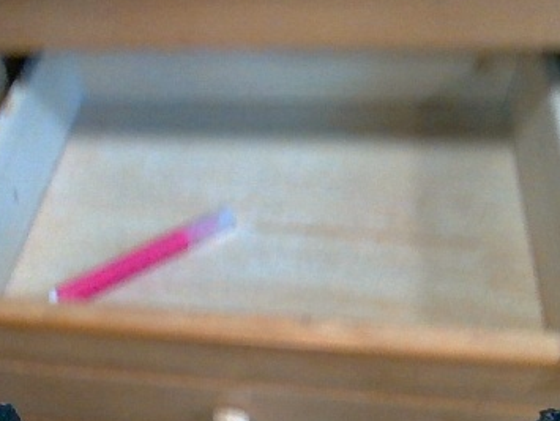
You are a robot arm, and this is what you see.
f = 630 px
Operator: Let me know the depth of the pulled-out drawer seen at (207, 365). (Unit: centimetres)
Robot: 26.3 cm.
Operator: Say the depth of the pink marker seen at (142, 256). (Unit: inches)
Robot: 16.0 in.
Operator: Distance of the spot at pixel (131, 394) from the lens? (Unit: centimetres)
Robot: 29.5 cm.
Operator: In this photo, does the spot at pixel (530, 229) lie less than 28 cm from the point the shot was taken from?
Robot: No.
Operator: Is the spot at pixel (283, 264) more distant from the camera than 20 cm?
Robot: Yes.
